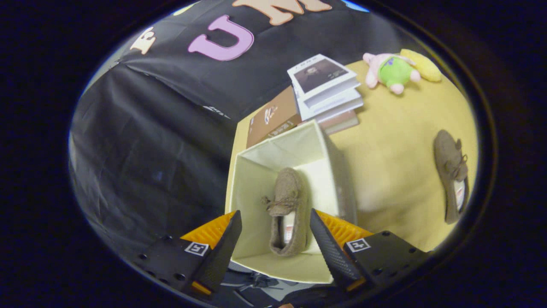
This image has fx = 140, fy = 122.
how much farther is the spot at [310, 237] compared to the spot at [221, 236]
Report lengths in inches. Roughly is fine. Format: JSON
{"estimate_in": 6}
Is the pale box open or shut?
The pale box is open at the top.
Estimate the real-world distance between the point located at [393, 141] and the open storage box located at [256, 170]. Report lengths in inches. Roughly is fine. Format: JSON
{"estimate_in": 13}
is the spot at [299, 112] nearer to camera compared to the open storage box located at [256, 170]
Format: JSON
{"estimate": false}
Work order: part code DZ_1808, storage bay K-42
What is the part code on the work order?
The part code is DZ_1808.
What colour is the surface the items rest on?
The items rest on a yellowish surface.
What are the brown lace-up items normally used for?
Wearing on the feet.
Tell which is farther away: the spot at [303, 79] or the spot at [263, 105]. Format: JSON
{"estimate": "spot at [263, 105]"}
